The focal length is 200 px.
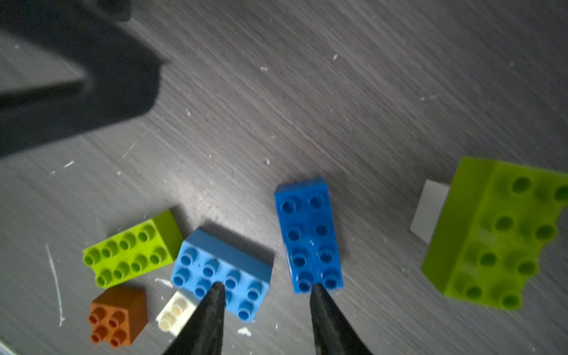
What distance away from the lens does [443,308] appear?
0.135 metres

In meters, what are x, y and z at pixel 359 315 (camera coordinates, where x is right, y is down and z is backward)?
(0.059, 0.093, -0.144)

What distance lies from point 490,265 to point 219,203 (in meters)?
0.147

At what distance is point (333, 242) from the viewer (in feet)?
0.382

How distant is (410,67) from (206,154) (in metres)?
0.133

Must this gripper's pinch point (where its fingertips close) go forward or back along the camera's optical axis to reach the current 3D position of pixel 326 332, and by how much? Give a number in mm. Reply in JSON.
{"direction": "back", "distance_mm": 26}

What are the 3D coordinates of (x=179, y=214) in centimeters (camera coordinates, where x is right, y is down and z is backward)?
(-7.2, 2.5, -14.7)

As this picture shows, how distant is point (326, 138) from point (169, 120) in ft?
0.344

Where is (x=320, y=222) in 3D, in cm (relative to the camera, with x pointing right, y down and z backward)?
(2.4, 2.3, -11.3)

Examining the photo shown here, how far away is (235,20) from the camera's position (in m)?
0.119

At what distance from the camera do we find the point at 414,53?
0.362 ft

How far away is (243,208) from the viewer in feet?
0.459

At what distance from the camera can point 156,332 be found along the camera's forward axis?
17.2cm

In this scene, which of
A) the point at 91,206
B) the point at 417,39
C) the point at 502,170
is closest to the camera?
the point at 502,170

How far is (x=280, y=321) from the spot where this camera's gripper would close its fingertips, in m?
0.077

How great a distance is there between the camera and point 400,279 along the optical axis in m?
0.135

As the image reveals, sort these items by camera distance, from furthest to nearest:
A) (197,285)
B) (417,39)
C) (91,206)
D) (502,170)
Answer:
(91,206)
(197,285)
(417,39)
(502,170)

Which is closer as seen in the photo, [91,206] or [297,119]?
[297,119]

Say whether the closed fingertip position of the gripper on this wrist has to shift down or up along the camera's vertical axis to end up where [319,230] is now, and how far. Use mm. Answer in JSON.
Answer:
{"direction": "up", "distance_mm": 23}

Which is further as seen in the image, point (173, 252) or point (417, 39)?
point (173, 252)

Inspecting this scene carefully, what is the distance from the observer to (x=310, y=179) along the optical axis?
13.0 cm

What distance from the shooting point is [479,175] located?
0.088m

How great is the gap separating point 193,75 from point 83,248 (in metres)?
0.162

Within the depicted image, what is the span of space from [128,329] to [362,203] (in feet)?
0.631

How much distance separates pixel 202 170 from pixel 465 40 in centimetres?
16.9

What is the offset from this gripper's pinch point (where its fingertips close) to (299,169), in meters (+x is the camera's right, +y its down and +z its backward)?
(0.009, -0.056, -0.036)

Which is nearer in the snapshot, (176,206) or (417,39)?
(417,39)
